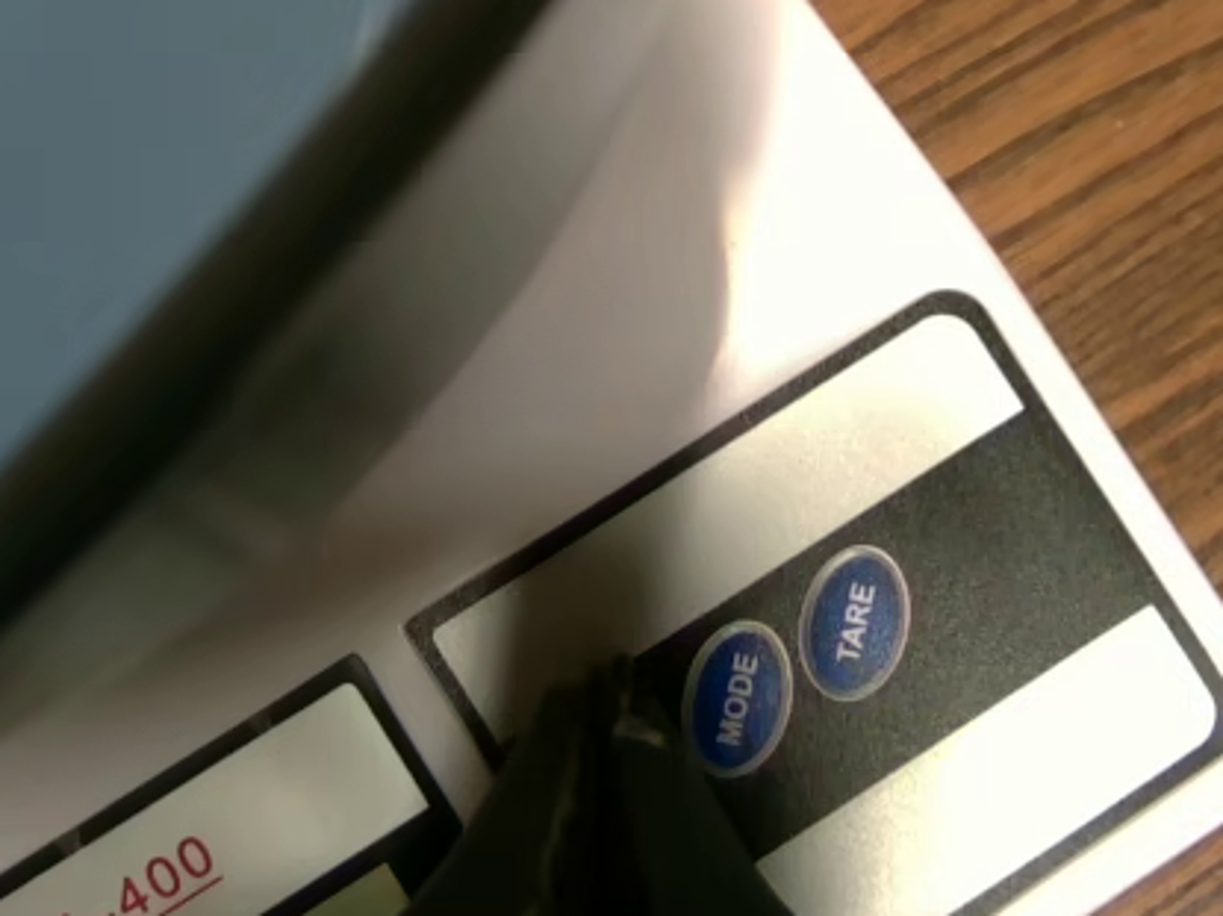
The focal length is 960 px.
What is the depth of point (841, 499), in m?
0.10
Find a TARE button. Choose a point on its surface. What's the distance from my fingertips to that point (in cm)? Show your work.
Where the fingertips would meet: pixel (603, 735), depth ≈ 9.5 cm
TARE button: pixel (856, 614), depth ≈ 9.8 cm
Ahead = object depth - fingertip depth = 9.8 - 9.5 = 0.3 cm
Right of the fingertips ≈ 2.6 cm
Down from the fingertips ≈ -1.1 cm
Total distance = sqrt(ahead^2 + right^2 + down^2) = sqrt(0.3^2 + 2.6^2 + (-1.1)^2) = 2.8 cm
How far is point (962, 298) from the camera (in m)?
0.10
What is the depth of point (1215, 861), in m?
0.11
